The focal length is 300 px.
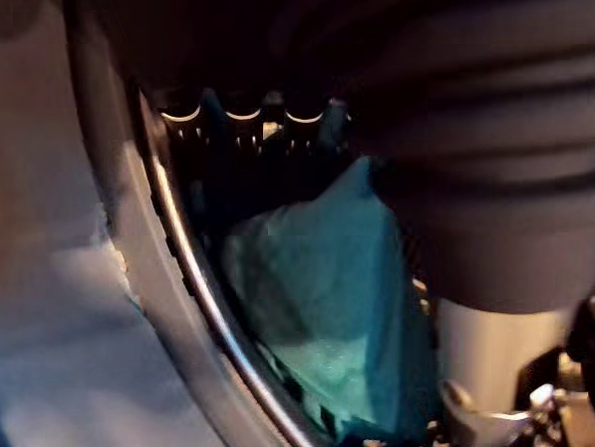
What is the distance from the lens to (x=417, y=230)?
0.190 ft

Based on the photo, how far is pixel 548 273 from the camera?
5.0 centimetres

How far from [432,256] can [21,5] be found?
0.579ft

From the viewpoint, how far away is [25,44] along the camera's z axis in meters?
0.13

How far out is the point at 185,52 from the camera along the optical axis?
0.07 metres

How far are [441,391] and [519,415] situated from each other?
0.68 inches

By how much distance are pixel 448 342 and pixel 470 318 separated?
0.41 inches

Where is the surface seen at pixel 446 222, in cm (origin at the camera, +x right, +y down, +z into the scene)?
(2.6, 0.0, 5.2)

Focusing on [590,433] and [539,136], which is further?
[590,433]

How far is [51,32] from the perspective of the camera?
12.9 centimetres

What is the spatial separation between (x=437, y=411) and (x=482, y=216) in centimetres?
7.9

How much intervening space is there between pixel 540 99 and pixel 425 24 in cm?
1.8

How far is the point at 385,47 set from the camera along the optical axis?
0.04m

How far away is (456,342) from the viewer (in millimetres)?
66

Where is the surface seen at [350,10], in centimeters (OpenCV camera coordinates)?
(0.7, -3.0, 4.3)

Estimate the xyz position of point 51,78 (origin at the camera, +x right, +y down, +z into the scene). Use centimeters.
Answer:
(-10.6, -6.2, 13.4)

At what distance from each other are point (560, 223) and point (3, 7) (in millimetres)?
192

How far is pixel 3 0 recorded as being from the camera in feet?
0.39

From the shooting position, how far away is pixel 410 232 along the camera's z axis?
0.06 metres
